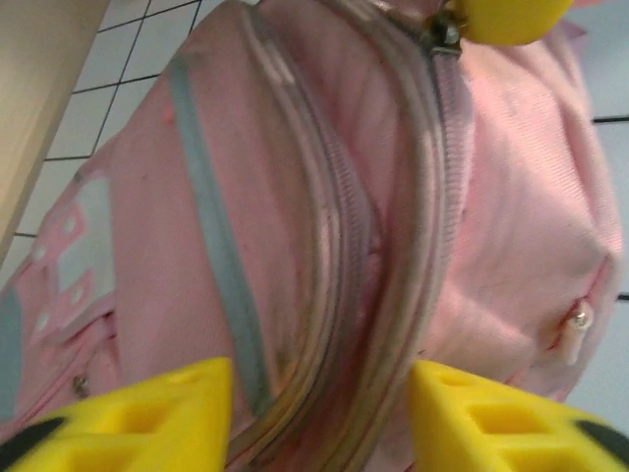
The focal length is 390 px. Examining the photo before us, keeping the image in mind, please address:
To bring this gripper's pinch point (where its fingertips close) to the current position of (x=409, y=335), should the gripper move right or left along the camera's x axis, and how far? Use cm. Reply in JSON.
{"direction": "right", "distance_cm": 1.9}

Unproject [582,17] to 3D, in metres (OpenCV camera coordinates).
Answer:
(0.169, -0.139, 0.242)

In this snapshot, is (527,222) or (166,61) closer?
(527,222)

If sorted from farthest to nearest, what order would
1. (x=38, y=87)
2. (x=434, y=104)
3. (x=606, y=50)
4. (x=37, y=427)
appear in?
(x=38, y=87) → (x=606, y=50) → (x=434, y=104) → (x=37, y=427)

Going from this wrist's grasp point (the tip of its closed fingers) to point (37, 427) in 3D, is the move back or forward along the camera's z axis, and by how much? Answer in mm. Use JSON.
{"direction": "back", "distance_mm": 32}

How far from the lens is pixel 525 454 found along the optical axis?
59 mm

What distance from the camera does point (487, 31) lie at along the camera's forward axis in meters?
0.087

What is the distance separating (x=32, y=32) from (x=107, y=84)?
13.5cm

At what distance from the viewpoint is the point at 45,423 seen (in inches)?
2.48

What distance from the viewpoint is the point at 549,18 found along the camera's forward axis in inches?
3.24

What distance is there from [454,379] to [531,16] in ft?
0.258

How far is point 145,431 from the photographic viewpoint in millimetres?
72

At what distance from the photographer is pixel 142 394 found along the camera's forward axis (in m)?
0.073

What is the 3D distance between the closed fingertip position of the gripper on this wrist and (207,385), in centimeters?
2.9

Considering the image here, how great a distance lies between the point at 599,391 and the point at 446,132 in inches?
6.76

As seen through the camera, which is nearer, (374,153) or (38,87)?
(374,153)

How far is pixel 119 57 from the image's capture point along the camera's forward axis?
1.612ft

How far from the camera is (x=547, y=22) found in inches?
3.27

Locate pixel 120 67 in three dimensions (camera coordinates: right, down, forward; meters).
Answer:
(-0.241, -0.214, 0.483)

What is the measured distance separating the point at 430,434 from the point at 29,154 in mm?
598

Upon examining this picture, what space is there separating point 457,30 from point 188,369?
9.7 cm

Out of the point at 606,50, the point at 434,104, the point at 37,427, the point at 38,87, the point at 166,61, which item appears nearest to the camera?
the point at 37,427

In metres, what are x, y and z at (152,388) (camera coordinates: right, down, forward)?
(-0.031, 0.029, 0.075)

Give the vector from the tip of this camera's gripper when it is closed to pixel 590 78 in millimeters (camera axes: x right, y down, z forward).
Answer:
(163, -129, 134)

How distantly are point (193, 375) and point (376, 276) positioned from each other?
0.046m

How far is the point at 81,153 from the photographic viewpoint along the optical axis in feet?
1.503

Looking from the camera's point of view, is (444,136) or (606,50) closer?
(444,136)
